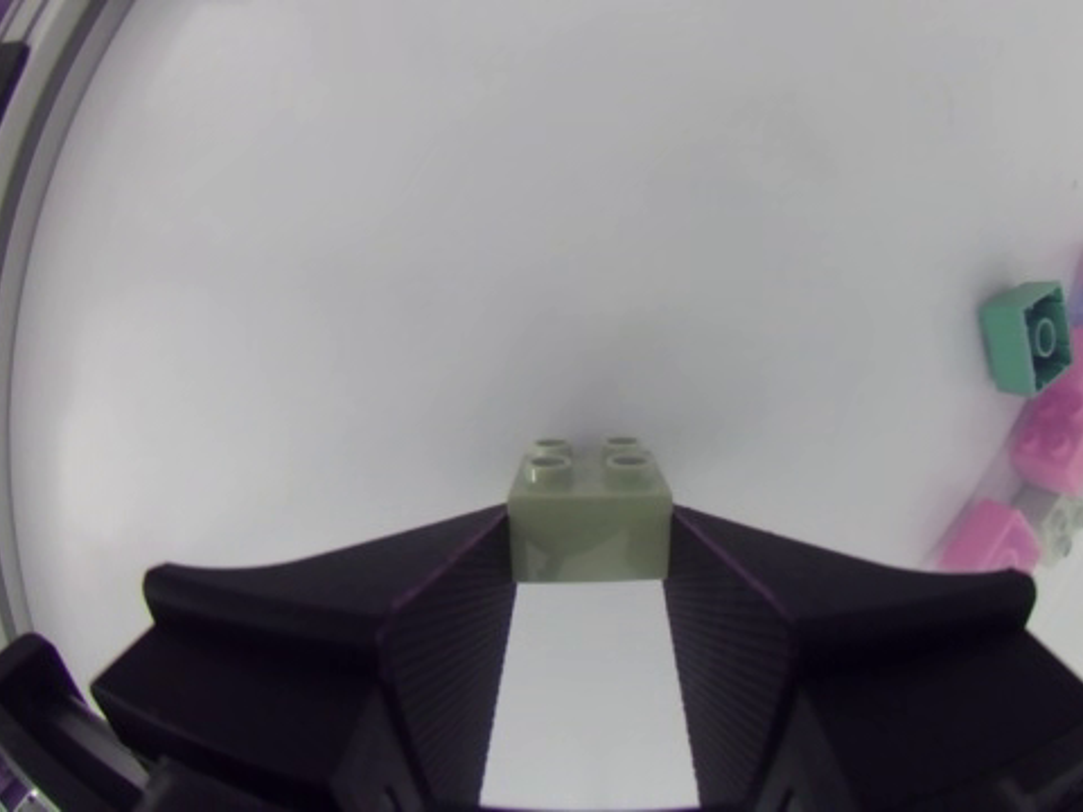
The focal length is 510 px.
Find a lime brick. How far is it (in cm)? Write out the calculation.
Position in the image: (592, 508)
Edge pixels: (508, 512), (671, 507)
Apparent span = sqrt((671 - 508)^2 + (512 - 507)^2) = 163 px
Physical span: about 3.0 cm
Distance = focal length * physical span / apparent span = 510 * 3.0 / 163 = 9.4 cm
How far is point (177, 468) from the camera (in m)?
0.119
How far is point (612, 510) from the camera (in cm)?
9.4
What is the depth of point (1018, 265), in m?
0.144
